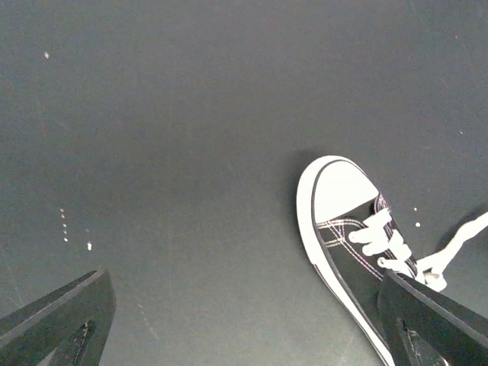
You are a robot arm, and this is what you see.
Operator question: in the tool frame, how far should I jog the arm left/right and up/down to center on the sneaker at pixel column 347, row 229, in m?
Go 0.089 m to the right and 0.080 m down.
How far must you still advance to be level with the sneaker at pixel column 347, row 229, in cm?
Around 15.4 cm to go.
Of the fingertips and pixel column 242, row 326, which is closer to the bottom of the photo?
Pixel column 242, row 326 is closer to the bottom edge than the fingertips.
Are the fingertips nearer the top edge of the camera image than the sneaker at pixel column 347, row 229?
No.
